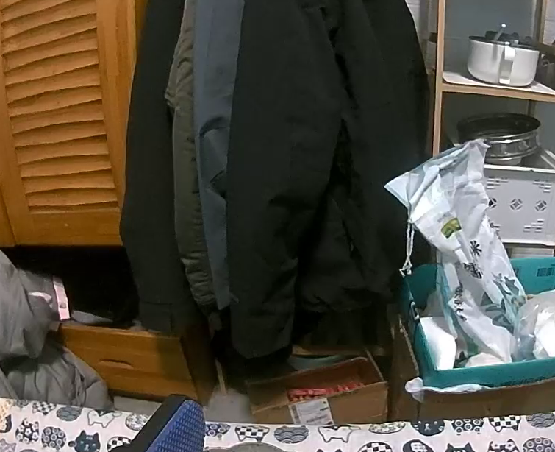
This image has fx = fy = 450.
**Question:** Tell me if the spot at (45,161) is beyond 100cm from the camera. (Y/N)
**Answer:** N

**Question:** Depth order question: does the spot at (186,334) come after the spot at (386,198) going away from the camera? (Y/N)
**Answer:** Y

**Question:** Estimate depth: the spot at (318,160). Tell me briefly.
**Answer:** 63.2cm or so.

